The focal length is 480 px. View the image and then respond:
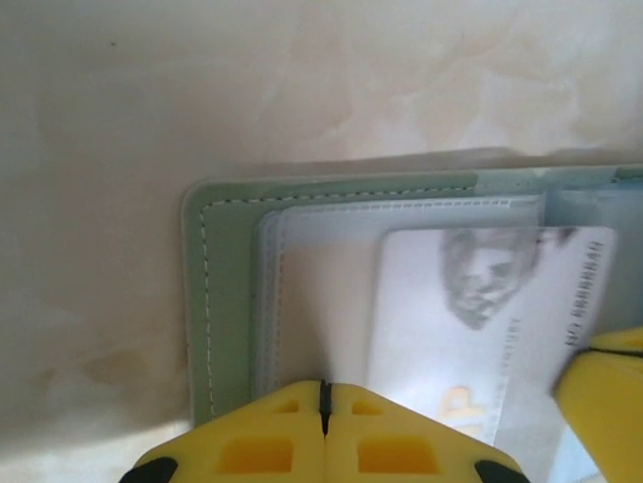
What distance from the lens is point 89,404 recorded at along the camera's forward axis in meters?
0.085

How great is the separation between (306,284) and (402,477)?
0.125 feet

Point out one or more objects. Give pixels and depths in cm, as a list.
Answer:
- whitish card (476, 316): 10.2 cm

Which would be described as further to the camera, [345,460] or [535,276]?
[535,276]

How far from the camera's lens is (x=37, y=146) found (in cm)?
6.7

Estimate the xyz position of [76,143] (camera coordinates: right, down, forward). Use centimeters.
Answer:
(-3.5, -1.4, 6.8)

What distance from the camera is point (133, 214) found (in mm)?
76

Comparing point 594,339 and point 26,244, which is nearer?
point 26,244

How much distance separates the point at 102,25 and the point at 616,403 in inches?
4.63

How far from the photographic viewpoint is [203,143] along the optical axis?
76mm

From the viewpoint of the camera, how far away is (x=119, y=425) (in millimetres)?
89

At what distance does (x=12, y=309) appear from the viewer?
0.074 metres

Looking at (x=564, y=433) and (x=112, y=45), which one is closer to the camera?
(x=112, y=45)

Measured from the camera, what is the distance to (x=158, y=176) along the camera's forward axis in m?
0.075

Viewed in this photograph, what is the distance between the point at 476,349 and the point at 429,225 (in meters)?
0.032

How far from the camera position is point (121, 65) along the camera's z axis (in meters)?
0.067

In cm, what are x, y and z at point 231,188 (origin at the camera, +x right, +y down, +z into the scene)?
(-1.5, -0.9, 8.0)

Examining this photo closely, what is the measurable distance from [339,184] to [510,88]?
1.64 inches
